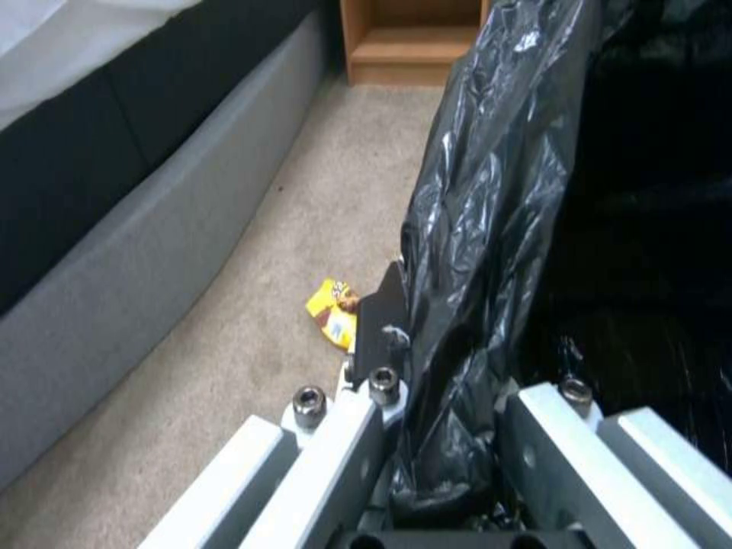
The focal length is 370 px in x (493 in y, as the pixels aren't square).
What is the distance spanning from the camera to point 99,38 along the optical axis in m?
0.45

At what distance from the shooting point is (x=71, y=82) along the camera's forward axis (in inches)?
16.92

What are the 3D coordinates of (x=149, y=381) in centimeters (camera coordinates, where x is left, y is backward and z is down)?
(34.3, -58.3, 12.1)

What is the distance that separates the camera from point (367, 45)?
3.712 feet

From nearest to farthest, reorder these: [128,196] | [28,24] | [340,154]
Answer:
1. [28,24]
2. [128,196]
3. [340,154]

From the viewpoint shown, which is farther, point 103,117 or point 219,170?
point 219,170

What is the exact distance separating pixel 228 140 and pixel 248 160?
7.5 cm

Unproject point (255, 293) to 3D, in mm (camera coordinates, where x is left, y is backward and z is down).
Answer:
(200, -670, 20)

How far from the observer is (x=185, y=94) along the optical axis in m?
0.60

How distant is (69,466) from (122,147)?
0.34 metres

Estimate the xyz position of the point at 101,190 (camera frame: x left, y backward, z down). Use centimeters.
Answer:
(36.0, -50.0, -9.1)

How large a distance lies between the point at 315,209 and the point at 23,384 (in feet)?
1.68

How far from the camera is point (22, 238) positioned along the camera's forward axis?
16.72 inches

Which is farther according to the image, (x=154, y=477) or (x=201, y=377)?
(x=201, y=377)

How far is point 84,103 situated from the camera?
455 mm

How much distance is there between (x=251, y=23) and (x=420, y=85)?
0.52 meters

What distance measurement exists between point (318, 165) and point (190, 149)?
1.113 ft

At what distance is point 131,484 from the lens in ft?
1.60

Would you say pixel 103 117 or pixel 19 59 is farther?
pixel 103 117

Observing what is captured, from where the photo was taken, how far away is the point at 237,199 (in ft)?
2.41

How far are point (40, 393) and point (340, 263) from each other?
0.46 metres

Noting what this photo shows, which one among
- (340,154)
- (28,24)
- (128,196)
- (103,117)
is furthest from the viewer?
(340,154)

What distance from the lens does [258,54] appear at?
763 mm
